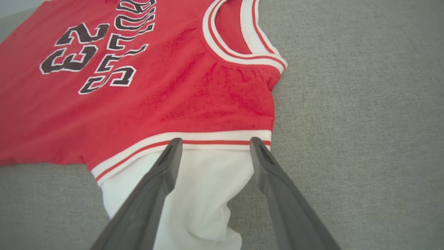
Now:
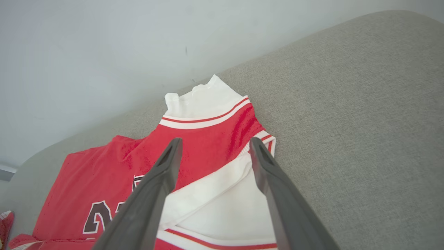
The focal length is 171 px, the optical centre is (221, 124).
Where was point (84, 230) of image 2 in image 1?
[57, 43]
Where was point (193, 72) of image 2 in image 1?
out of view
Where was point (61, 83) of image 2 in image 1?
out of view
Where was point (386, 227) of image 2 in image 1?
[341, 39]
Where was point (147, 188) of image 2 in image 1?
on the gripper
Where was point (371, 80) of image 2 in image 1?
out of view
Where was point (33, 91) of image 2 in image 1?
out of view
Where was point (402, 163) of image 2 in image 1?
[362, 10]
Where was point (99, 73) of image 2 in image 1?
out of view
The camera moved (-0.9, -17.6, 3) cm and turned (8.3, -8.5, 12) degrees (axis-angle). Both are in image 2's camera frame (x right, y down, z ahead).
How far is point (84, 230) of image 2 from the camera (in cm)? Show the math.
In image 1: (57, 43)
Lens distortion: too large to triangulate
Depth ≈ 22.9 cm
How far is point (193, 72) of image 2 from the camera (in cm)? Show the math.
In image 1: out of view, so can't triangulate
Depth ≈ 48.2 cm
